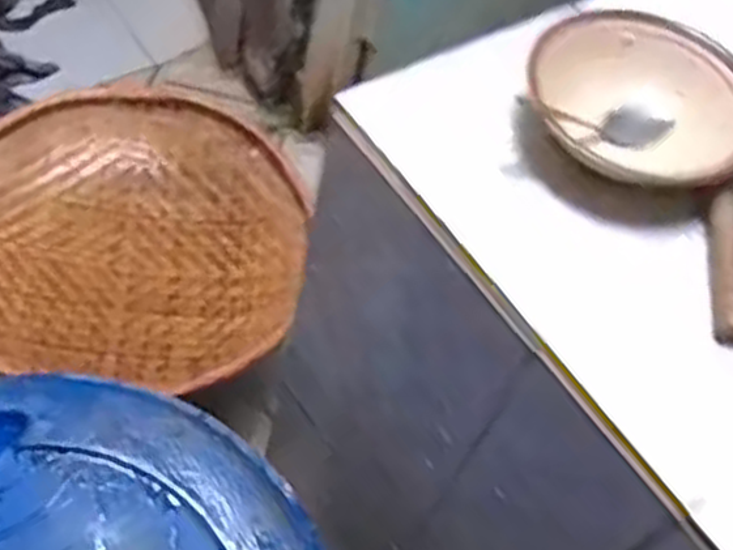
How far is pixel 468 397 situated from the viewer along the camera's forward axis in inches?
31.14

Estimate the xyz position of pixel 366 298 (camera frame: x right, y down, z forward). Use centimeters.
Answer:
(-0.3, 2.2, 86.4)

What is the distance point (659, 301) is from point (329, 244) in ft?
0.952

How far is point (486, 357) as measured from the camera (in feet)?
2.421

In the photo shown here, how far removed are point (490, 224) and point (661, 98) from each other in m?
0.185

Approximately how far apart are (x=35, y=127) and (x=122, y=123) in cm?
13.5

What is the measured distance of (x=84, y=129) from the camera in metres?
1.505

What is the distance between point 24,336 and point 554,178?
0.828 metres

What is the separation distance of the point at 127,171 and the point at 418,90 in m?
0.843

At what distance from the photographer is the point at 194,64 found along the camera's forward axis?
6.625ft

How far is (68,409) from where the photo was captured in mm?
873

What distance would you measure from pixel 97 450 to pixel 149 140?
2.533 feet

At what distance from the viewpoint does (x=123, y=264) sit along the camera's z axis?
1.426m

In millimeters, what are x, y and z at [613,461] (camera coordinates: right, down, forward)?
(162, 127, 663)

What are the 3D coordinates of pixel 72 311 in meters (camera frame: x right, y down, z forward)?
(-0.424, 0.052, 1.338)

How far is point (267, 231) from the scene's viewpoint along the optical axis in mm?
1472

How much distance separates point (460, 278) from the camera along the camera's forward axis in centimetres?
74.7

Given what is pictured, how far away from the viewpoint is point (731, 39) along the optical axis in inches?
35.48
